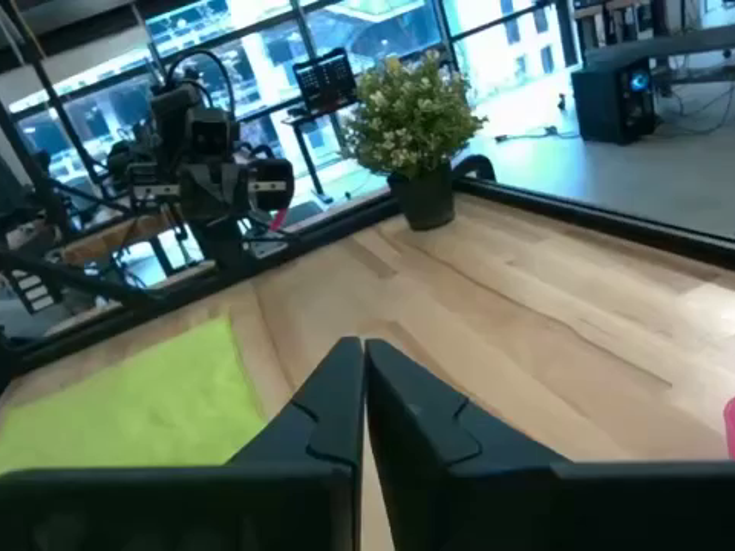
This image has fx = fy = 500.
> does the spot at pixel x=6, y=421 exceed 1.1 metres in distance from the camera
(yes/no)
No.
